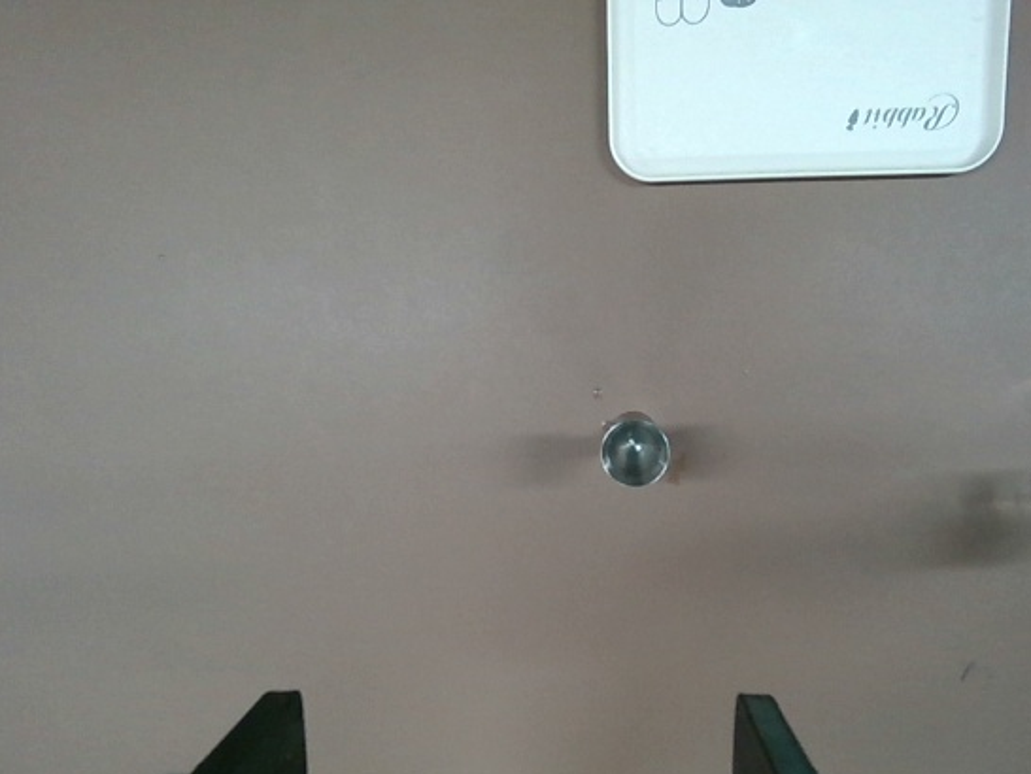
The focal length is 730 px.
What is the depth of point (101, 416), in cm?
63.8
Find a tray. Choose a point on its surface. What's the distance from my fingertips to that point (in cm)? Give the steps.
Where the fingertips would meet: at (519, 737), depth ≈ 16.4 cm
Tray: at (805, 153), depth ≈ 58.3 cm
Forward = object depth - fingertip depth = 58.3 - 16.4 = 41.9 cm
Right of the fingertips ≈ 20.3 cm
Down from the fingertips ≈ -30.9 cm
Distance = √(forward² + right² + down²) = √(41.9² + 20.3² + (-30.9)²) = 55.9 cm
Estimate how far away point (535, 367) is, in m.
0.618
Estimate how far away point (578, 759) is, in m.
0.665
